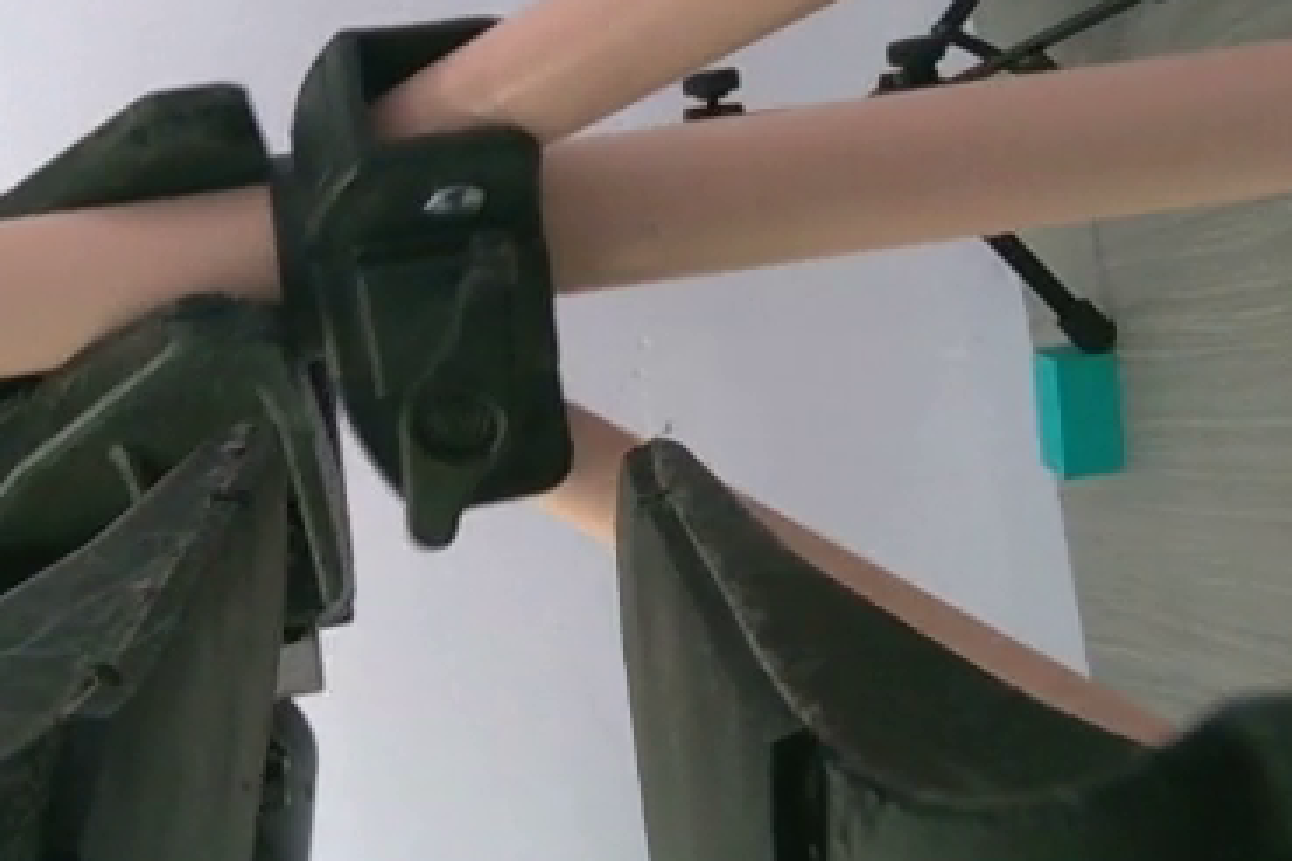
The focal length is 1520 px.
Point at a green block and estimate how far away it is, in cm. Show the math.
Location: (1080, 383)
Endpoints: (1081, 351), (1081, 477)
Size in pixels = 477 − 351 = 126 px
Physical size ≈ 5.1 cm
Distance from the camera = focal length × physical size / size in pixels = 1520 × 5.1 / 126 = 61.5 cm
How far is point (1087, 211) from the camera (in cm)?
18.2
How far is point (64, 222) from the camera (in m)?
0.183
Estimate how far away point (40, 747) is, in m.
0.074
